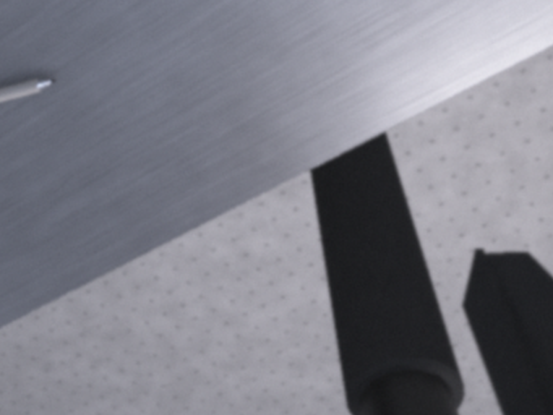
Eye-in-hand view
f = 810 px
<question>Sideways move to line up with the surface at 222,80, please.
A) 0.9 inches right
B) 0.9 inches left</question>
<answer>A</answer>
<question>How far away along the pointing direction is the surface at 222,80 from the gripper fingertips?
A) 50.6 inches
B) 6.6 inches
C) 25.7 inches
D) 13.1 inches</question>
<answer>D</answer>
